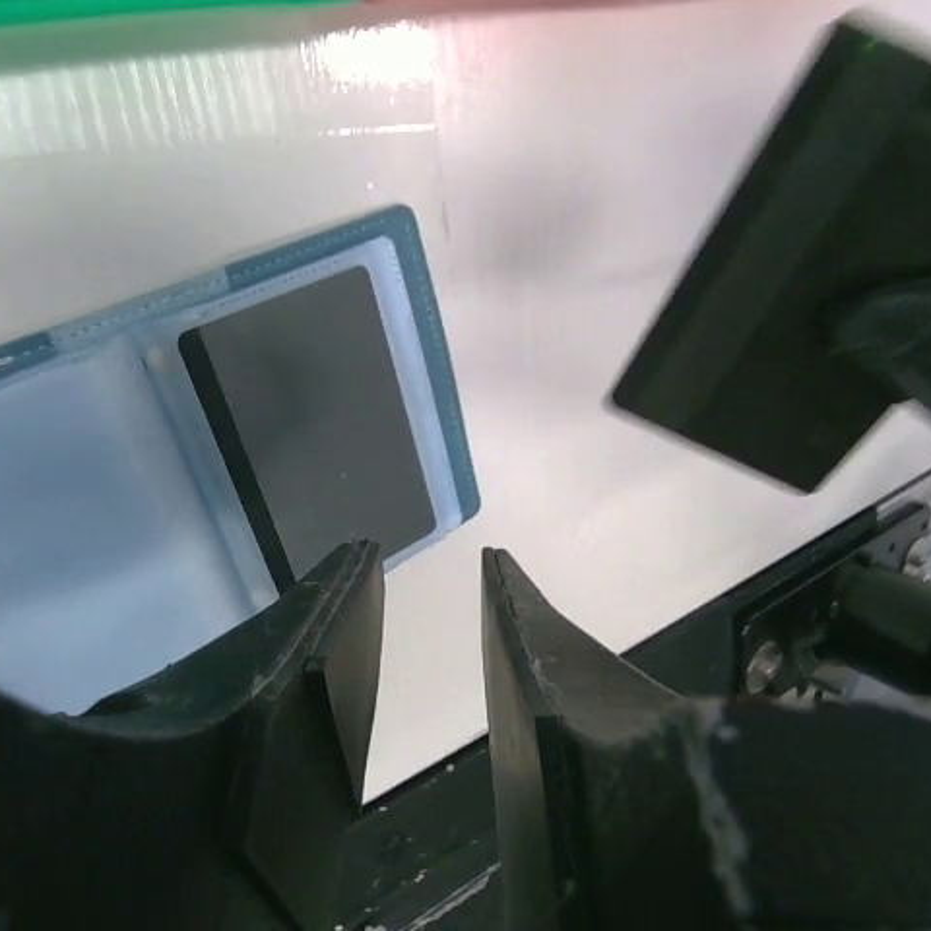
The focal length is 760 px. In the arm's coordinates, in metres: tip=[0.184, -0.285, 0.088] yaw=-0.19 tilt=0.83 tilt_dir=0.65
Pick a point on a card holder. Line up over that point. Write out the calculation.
Card holder: at (57, 509)
Spot straight below the gripper: (284, 470)
Gap right in the image ≈ -0.055 m
Gap up in the image ≈ 0.000 m
Image right, in the arm's axes = (cos(yaw), sin(yaw)) = (cos(-0.19), sin(-0.19)) = (0.982, -0.189)
Image up, in the arm's axes = (-sin(yaw), cos(yaw)) = (0.189, 0.982)
Move = gap right × image right + gap up × image up = -0.055 × (0.982, -0.189) + 0.000 × (0.189, 0.982) = (-0.054, 0.010) m
Target = tip + move = (0.184, -0.285) + (-0.054, 0.010) = (0.130, -0.275) m
Length of the move = √((-0.054)² + 0.010²) = 0.055 m
Already lined up (within 0.02 m)? 0.055 ≥ 0.02, so no
